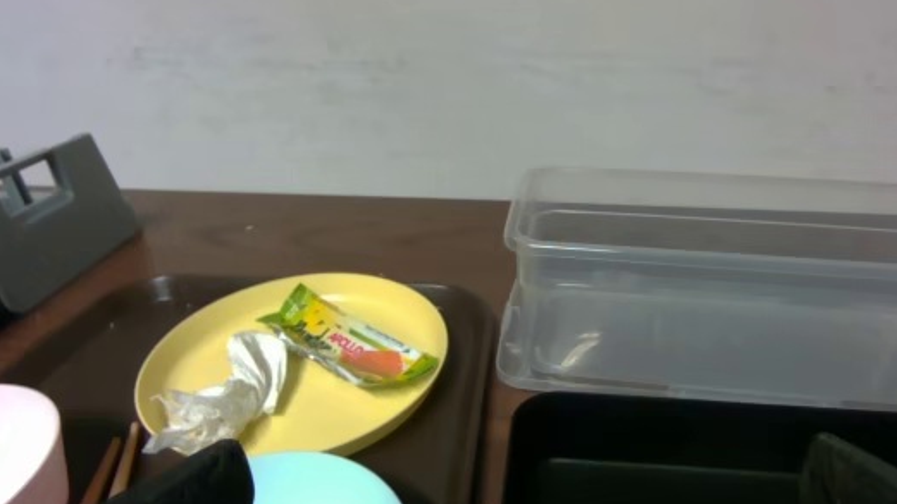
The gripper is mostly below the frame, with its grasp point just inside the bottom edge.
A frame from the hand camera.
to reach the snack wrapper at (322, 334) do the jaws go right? Nope
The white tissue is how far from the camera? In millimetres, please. 282 mm
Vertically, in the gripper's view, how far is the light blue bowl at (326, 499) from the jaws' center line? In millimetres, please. 121 mm down
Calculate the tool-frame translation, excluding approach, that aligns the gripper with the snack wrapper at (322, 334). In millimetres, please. 134 mm to the left, 121 mm down
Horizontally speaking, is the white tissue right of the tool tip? Nope
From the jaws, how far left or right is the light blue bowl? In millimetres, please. 85 mm to the left
